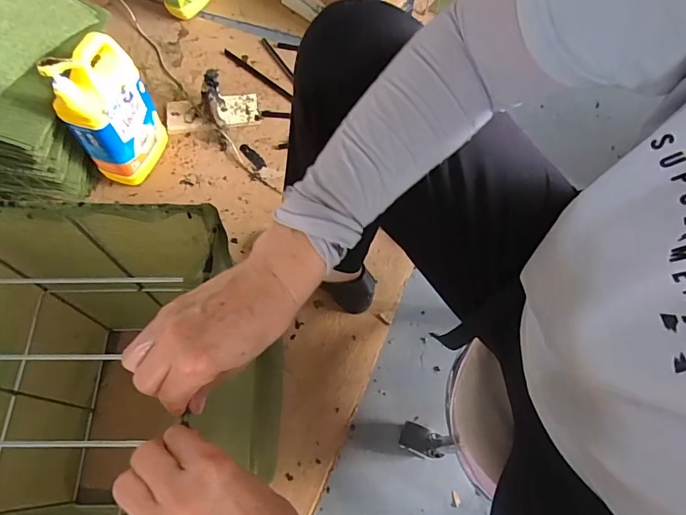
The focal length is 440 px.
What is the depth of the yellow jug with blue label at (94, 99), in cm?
77.7
